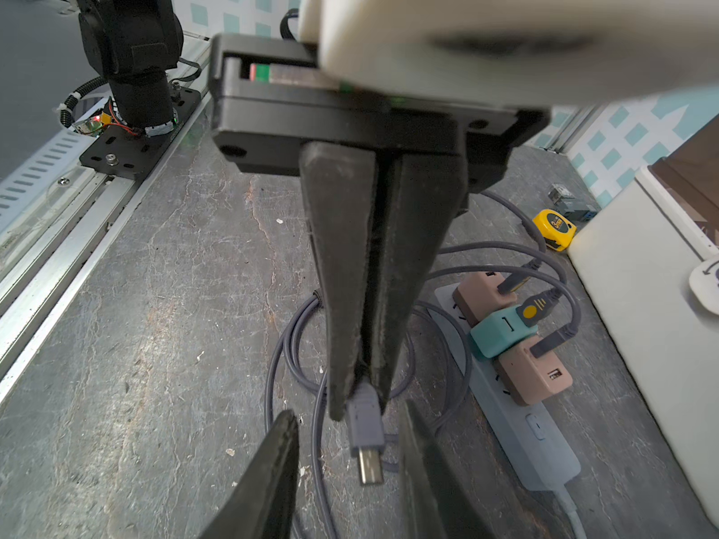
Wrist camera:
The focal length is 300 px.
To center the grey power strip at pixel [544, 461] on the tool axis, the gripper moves 0.159m right and 0.152m down.
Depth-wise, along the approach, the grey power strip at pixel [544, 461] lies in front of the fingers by 0.087m.
